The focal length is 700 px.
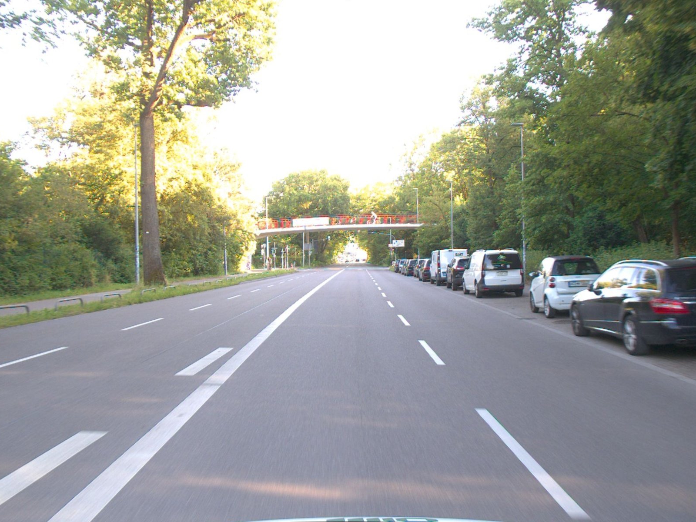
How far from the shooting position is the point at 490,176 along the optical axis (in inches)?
2009

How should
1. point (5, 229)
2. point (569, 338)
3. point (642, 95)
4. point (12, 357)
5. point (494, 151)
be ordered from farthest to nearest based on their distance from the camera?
1. point (494, 151)
2. point (5, 229)
3. point (642, 95)
4. point (569, 338)
5. point (12, 357)

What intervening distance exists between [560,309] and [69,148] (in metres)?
38.2

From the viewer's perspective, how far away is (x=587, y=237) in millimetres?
30018

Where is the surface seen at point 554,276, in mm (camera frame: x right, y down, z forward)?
(5409, 390, 18382)

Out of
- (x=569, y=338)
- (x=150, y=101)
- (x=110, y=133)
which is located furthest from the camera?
(x=110, y=133)

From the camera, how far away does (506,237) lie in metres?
47.7

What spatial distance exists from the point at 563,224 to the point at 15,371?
101 ft

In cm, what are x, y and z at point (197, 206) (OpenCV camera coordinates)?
(-1105, -381, 5140)

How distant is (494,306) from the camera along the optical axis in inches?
871

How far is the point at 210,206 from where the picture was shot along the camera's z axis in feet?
157

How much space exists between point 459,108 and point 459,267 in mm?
20121

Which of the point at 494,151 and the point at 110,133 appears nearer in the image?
the point at 110,133

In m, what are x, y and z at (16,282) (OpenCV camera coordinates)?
(-12.85, 0.78, 27.16)

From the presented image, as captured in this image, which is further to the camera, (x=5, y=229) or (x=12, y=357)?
(x=5, y=229)

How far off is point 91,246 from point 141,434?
34904 mm

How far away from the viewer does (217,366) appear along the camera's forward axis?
32.3ft

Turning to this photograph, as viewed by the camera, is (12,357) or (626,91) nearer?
(12,357)

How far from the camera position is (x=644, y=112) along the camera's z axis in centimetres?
1776

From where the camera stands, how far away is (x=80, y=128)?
4881cm

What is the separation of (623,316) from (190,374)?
7542 millimetres

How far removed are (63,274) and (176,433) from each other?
27959mm

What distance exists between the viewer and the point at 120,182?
139 ft
